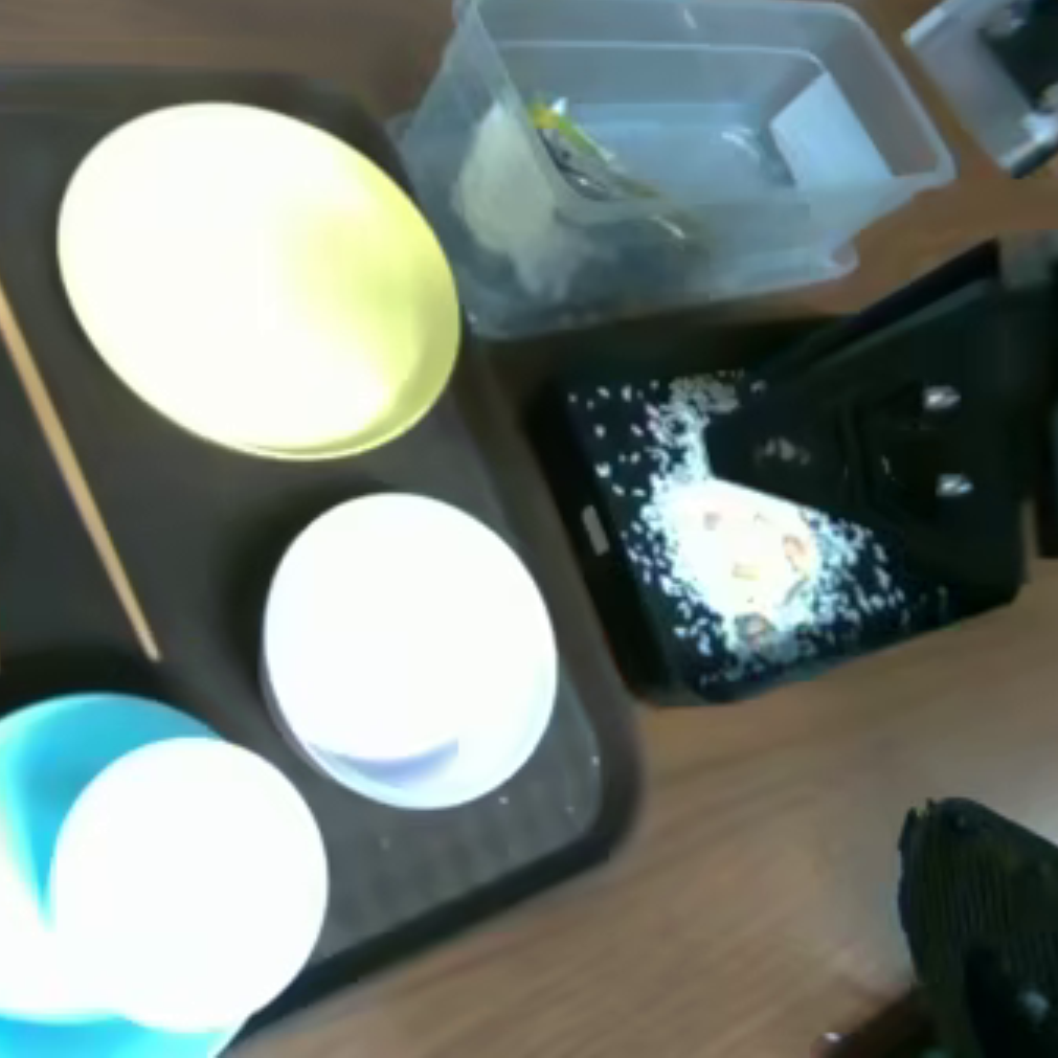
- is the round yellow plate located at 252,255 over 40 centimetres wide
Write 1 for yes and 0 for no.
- 0
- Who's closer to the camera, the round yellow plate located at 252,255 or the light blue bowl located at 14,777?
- the light blue bowl
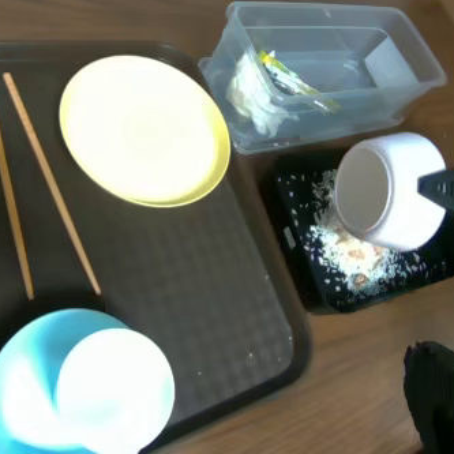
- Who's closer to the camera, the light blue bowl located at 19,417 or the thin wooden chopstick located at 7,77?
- the light blue bowl
